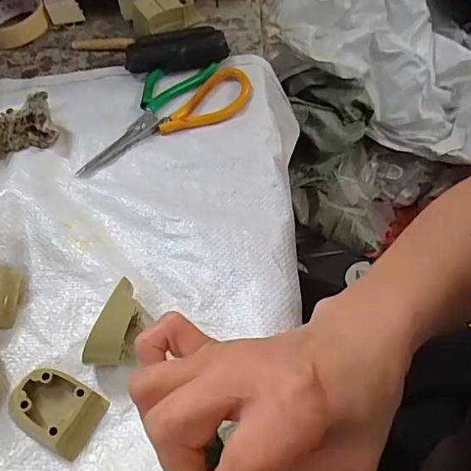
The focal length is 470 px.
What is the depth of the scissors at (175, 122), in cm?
45.6
